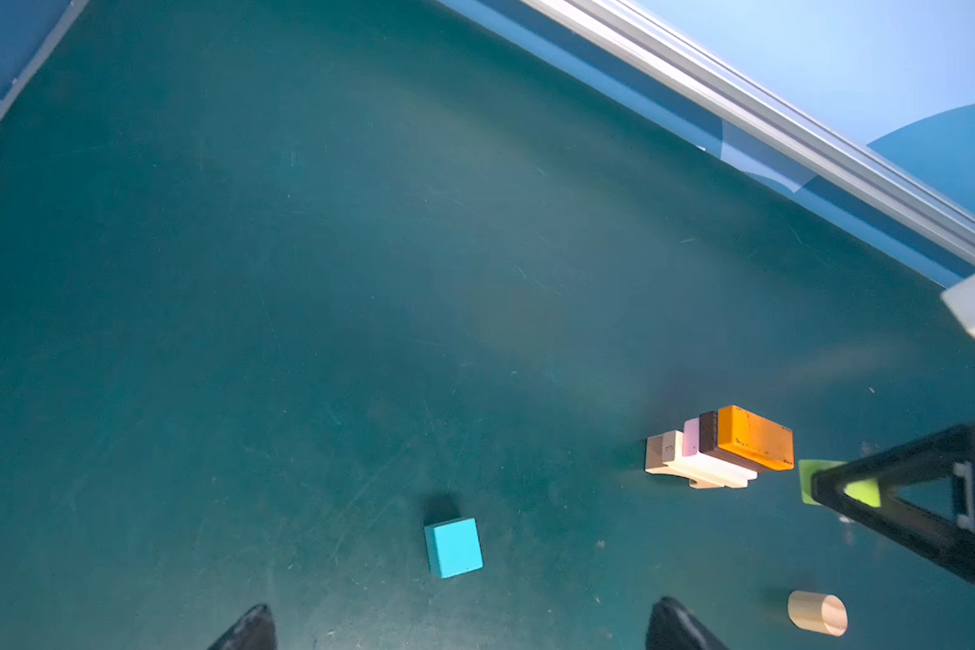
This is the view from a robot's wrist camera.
Need to know the nearer one: the tan short cylinder or the teal cube. Tell me briefly.
The teal cube is closest.
How long would a straight line from the teal cube at (454, 548) to the tan short cylinder at (814, 610) be? Tell me briefly.
Close to 332 millimeters.
How much jaw opening does the teal cube require? Tell me briefly.
Around 34 millimeters across.
